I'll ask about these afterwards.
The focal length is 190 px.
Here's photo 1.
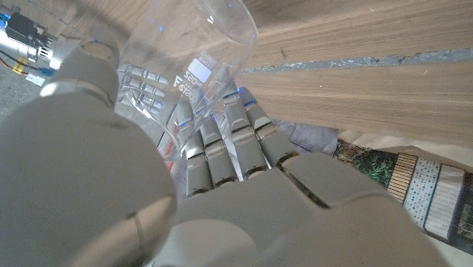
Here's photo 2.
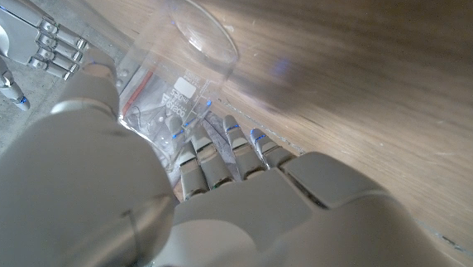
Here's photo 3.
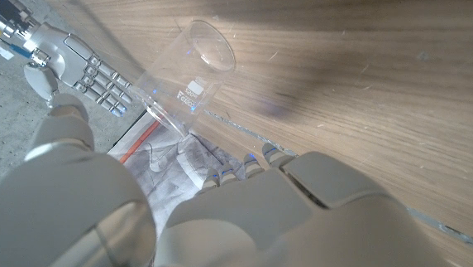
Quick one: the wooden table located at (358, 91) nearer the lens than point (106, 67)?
Yes
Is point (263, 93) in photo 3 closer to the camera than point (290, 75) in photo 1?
Yes
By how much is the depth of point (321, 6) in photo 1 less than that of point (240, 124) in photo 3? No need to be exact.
151 mm
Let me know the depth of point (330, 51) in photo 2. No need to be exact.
~85 mm
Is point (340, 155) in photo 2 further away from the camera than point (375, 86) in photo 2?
Yes
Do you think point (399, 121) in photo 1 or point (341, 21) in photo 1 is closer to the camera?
Point (341, 21) in photo 1
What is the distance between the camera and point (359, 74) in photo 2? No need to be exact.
~87 mm
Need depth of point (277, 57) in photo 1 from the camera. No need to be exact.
~305 mm
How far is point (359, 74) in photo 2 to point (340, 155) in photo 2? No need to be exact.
~131 mm
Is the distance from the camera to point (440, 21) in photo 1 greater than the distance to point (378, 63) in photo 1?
No
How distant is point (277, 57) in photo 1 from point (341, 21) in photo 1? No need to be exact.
~104 mm
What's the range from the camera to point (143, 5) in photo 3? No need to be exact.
~232 mm
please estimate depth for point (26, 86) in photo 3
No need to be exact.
~621 mm
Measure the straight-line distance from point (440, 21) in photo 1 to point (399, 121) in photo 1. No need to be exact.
~224 mm
